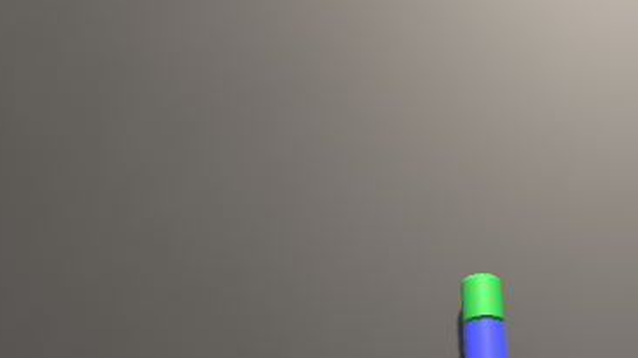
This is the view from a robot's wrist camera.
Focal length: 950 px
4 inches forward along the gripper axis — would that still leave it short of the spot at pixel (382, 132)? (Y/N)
Y
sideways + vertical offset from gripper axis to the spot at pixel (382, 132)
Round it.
0 inches to the left, 3 inches up
